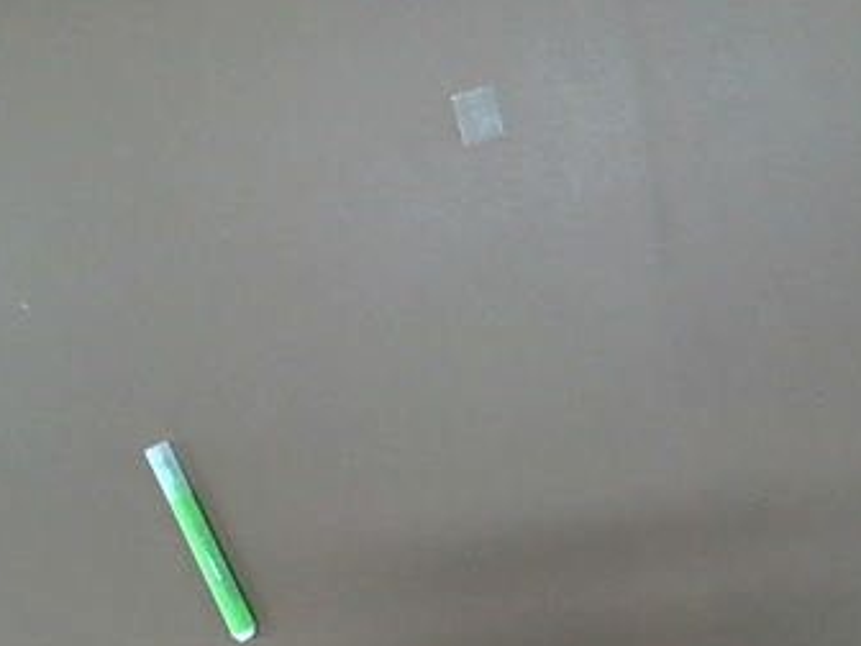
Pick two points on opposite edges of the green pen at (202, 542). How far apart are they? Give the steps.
Actual span ≈ 13.5 cm
Edge pixels: (155, 444), (250, 640)
Span in pixels = √((250 - 155)² + (640 - 444)²) = 218 px
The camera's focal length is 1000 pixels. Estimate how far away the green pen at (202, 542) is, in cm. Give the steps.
Distance from the camera = focal length · actual span / span in pixels = 1000 · 13.5 / 218 = 61.9 cm
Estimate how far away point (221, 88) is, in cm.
58.2
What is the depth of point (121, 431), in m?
0.614
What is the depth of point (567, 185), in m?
0.566
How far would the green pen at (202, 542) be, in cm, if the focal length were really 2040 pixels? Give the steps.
Distance from the camera = focal length · actual span / span in pixels = 2040 · 13.5 / 218 = 126.3 cm
